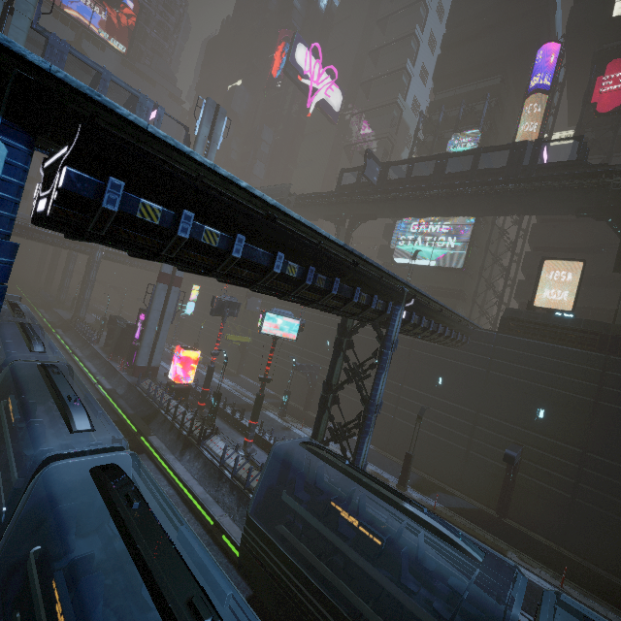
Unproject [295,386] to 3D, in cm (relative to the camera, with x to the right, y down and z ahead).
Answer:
(-167, 848, 3456)

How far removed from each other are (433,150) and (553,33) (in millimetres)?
20557

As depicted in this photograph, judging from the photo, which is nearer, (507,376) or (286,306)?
(507,376)

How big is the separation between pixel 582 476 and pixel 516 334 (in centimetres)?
928

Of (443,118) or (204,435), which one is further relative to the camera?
(443,118)

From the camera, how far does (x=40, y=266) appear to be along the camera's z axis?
76875 mm

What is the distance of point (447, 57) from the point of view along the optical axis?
41.5 meters

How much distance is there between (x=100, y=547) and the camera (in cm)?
738

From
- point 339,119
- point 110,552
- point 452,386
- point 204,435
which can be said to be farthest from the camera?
point 339,119

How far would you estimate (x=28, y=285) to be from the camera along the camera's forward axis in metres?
72.6

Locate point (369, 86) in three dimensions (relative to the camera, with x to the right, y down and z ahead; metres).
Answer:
(10.64, -40.54, 56.28)

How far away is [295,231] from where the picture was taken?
850 centimetres

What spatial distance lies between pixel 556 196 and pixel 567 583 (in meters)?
24.5

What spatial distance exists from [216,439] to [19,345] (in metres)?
13.4

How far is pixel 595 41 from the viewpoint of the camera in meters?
33.1

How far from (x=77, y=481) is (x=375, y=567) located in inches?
331

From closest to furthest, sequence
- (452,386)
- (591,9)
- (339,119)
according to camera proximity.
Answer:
1. (452,386)
2. (591,9)
3. (339,119)

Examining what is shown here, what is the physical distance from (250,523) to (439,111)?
166ft

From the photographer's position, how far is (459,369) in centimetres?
2402

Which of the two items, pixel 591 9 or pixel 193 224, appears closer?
pixel 193 224

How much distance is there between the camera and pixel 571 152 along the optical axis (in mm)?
29578

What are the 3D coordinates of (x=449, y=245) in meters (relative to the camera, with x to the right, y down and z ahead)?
(16.42, -7.61, 36.62)

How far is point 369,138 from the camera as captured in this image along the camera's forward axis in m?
53.5
